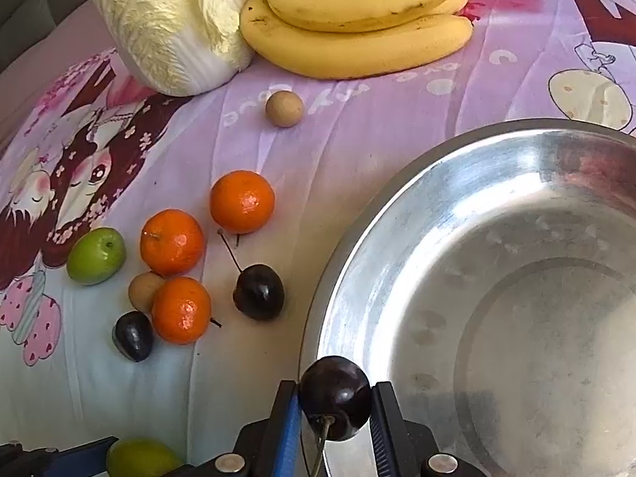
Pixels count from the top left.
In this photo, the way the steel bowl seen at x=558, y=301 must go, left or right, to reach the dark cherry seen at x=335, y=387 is left.
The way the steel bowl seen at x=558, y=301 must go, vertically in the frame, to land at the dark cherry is down.
